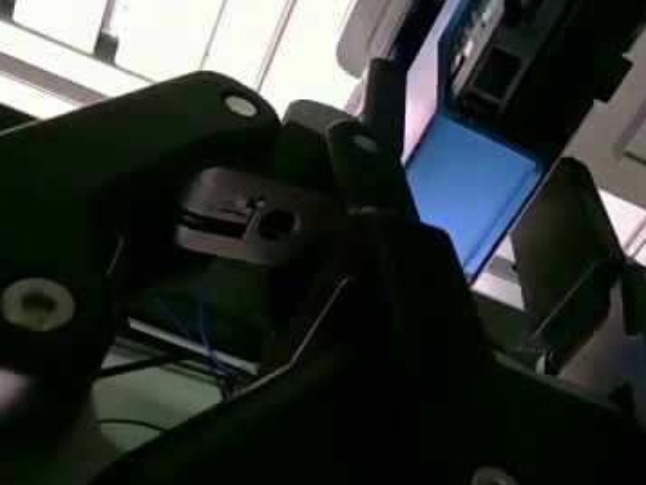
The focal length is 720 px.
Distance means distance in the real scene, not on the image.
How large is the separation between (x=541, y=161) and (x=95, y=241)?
0.252 ft

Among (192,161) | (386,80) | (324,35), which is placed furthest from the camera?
(324,35)

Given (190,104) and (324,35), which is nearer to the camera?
(190,104)

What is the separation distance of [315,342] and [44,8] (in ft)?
0.783

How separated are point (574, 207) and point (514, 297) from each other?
0.685 feet

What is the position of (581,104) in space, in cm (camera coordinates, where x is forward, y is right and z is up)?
(11.8, 4.4, 2.4)

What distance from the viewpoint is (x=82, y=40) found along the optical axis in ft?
0.945

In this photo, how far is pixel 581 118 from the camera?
0.390ft

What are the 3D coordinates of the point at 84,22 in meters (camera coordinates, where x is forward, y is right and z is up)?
(0.284, -0.091, 0.085)

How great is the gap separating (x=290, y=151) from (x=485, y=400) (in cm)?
5.5

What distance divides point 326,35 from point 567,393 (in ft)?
0.703

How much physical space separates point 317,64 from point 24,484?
23.4 cm

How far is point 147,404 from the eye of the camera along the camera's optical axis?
1.400 metres

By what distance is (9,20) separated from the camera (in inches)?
11.34

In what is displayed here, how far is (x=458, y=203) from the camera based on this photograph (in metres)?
0.128

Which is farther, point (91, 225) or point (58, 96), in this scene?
point (58, 96)

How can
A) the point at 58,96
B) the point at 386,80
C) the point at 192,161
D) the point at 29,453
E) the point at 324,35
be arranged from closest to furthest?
the point at 29,453 → the point at 192,161 → the point at 386,80 → the point at 324,35 → the point at 58,96

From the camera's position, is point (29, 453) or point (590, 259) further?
point (590, 259)

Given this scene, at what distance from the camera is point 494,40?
115 millimetres

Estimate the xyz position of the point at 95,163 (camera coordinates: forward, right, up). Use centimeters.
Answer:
(8.8, -2.7, 0.9)

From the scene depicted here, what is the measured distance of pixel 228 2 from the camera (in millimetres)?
272

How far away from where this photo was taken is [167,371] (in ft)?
4.442

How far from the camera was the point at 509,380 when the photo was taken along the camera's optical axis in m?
0.084
